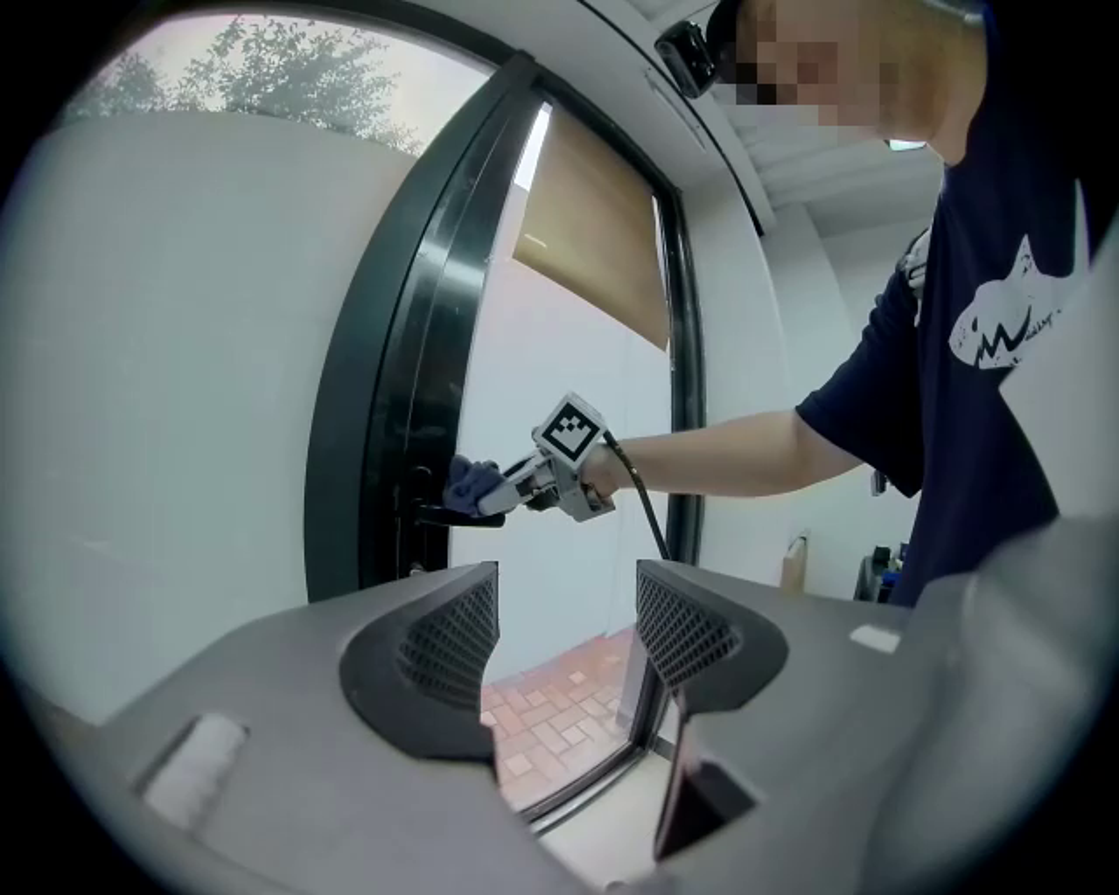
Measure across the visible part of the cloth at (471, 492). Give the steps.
True size ≈ 6.9 cm
Edges: (467, 513), (479, 462)
Apparent size = √((479 - 467)² + (513 - 462)²) = 52 px
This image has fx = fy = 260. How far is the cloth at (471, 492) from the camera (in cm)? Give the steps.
Depth = focal length × true size / apparent size = 260 × 6.9 / 52 = 34.5 cm
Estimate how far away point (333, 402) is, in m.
0.234
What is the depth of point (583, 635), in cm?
54.9
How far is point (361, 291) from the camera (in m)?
0.246
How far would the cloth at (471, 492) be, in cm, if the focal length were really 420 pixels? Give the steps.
Depth = focal length × true size / apparent size = 420 × 6.9 / 52 = 55.7 cm
